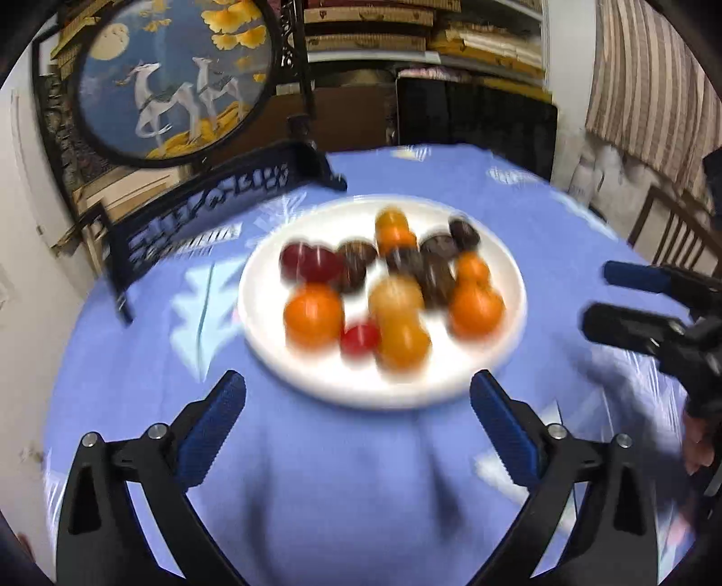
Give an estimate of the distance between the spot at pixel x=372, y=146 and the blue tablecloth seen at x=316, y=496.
48.4 inches

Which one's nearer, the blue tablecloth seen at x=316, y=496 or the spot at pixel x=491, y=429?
the spot at pixel x=491, y=429

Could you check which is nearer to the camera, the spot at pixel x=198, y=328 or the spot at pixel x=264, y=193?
the spot at pixel x=198, y=328

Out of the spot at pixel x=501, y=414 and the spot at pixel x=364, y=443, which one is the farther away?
the spot at pixel x=364, y=443

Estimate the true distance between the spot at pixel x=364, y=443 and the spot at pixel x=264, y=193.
15.8 inches

